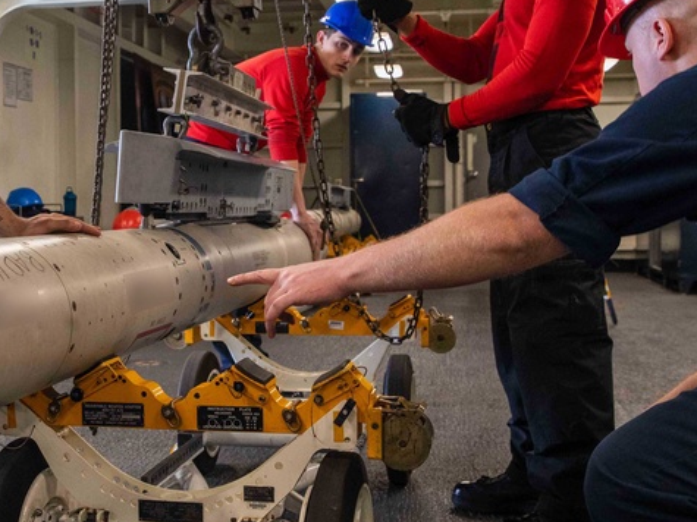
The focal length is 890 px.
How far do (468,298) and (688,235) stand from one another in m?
2.03

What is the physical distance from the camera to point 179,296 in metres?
1.86

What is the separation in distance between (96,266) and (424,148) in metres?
1.54

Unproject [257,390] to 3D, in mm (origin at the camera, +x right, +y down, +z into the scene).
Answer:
(-176, 244, 1695)

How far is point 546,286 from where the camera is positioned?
92.3 inches

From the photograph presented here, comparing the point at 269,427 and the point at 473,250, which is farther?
the point at 269,427

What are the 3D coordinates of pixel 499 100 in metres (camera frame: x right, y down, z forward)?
(0.38, -0.42, 2.37)

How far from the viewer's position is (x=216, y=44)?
80.2 inches

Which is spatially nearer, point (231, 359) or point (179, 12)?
point (179, 12)

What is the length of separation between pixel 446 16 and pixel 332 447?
984 centimetres

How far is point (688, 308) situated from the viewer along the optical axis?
753 cm

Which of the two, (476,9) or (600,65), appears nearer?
(600,65)

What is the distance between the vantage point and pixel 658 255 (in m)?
9.80

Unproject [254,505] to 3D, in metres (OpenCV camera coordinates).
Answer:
(-0.18, 0.45, 1.67)

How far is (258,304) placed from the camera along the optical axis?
2821mm

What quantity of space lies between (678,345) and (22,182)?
5450 mm

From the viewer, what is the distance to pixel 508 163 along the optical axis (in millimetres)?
2482

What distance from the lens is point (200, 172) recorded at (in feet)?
7.31

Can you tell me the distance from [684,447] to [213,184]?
4.78ft

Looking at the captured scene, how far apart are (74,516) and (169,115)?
0.85 m

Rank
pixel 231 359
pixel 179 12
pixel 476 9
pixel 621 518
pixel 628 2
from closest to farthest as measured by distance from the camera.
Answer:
pixel 621 518 → pixel 628 2 → pixel 179 12 → pixel 231 359 → pixel 476 9

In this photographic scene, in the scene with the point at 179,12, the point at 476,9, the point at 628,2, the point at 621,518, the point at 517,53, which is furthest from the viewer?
the point at 476,9

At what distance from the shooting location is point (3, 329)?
1229 millimetres
